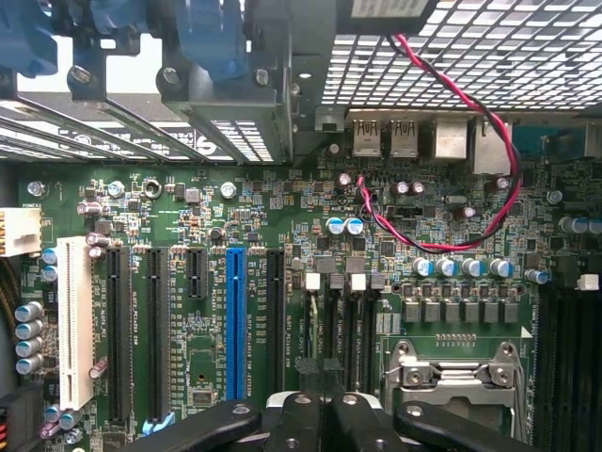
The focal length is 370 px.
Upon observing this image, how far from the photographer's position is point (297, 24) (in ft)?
0.28

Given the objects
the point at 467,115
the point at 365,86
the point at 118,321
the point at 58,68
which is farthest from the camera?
the point at 118,321

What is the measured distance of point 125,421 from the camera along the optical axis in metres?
0.20

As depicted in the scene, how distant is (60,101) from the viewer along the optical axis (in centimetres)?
9.1

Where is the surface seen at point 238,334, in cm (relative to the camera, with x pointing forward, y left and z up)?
(18.7, 3.1, -5.3)

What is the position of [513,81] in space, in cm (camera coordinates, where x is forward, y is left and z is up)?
(12.3, -7.2, 5.0)

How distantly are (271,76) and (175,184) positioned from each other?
0.12 meters

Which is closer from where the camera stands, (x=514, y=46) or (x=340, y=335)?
(x=514, y=46)

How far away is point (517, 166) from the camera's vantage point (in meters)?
0.09

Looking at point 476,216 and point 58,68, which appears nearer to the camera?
point 58,68

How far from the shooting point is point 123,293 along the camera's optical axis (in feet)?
0.62

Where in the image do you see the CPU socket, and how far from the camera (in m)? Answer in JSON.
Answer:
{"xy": [456, 378], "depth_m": 0.192}

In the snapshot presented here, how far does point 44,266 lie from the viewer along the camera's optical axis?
194 mm

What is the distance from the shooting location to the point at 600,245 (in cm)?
19.6

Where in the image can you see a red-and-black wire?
[443, 247]

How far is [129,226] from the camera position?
0.19m

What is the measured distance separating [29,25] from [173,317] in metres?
0.15

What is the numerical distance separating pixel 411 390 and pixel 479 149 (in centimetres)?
12.4

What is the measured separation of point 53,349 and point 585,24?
254 mm
